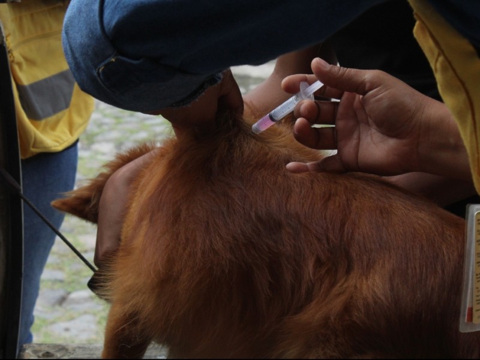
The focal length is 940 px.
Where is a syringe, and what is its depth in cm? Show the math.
Location: (286, 107)
Opposite edges: (253, 131), (320, 82)
Apparent size = √((320 − 253)² + (131 − 82)²) = 83 px
True size ≈ 8.0 cm
Distance from the camera = focal length × true size ÷ apparent size = 940 × 8.0 ÷ 83 = 90.6 cm
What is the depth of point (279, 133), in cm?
90.6
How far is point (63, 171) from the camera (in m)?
1.242
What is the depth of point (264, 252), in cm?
79.6
